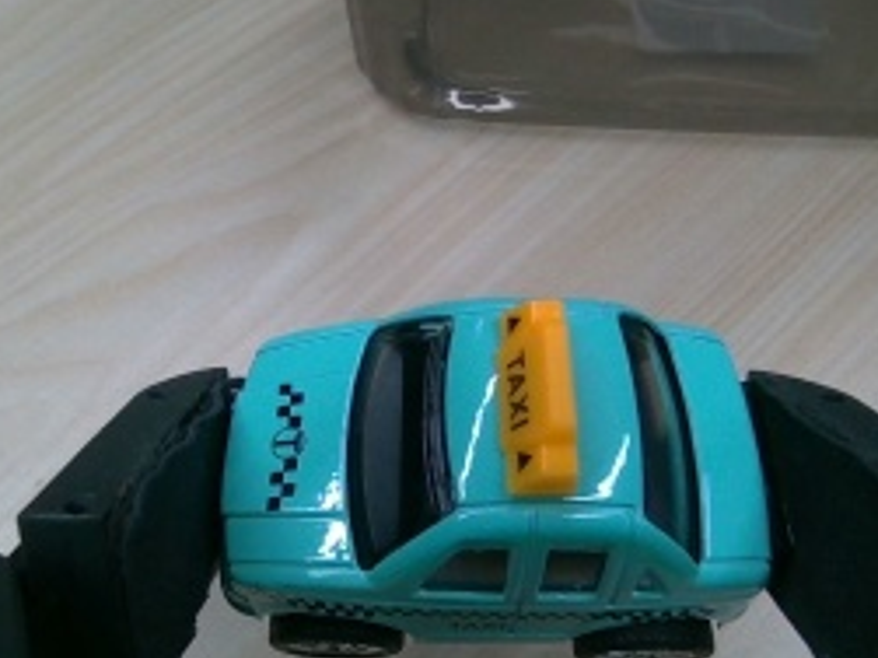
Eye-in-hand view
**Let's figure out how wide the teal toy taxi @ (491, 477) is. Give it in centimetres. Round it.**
About 4 centimetres.

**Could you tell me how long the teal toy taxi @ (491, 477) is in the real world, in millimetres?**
About 57 millimetres.

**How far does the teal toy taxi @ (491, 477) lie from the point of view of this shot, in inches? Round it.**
About 3 inches.

